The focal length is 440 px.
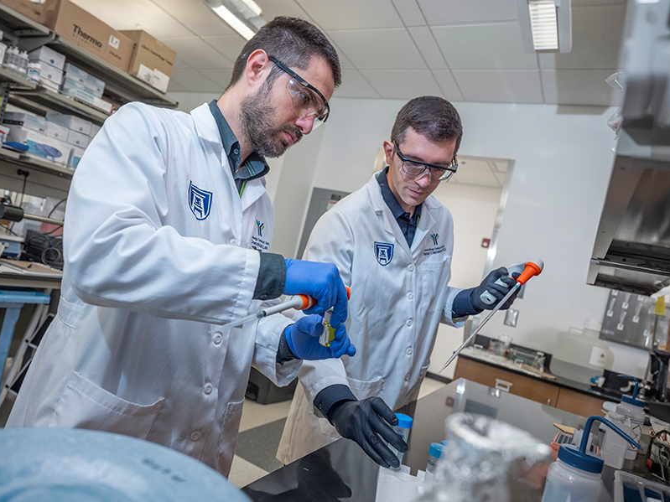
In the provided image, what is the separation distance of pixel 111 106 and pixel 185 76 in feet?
7.48

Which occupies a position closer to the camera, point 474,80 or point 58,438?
point 58,438

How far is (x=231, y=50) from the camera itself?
419cm

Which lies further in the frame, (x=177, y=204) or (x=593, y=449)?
(x=593, y=449)

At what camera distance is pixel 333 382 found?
106cm

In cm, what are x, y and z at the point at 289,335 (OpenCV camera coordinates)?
(-11, 21, 108)

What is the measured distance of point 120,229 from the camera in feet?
2.36

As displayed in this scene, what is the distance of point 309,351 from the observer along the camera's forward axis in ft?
3.49

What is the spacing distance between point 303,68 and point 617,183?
77 centimetres

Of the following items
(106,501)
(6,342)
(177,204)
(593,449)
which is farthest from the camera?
(6,342)

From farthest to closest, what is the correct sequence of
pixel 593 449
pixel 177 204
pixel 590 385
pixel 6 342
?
1. pixel 590 385
2. pixel 6 342
3. pixel 593 449
4. pixel 177 204

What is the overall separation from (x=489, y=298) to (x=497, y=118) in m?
3.15

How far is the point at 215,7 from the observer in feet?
10.7

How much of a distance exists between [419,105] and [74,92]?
2.51 meters

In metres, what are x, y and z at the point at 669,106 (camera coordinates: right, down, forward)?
(0.30, -0.13, 0.41)

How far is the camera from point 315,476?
0.75 m

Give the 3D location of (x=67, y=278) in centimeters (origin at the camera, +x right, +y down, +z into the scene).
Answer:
(-57, 6, 92)

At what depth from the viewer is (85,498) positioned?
345 mm

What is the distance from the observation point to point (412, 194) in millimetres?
1528

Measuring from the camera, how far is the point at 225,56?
4360 mm

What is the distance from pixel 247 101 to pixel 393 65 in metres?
3.07

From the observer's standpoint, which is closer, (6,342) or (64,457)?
(64,457)

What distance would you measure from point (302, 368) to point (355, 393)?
0.97 ft
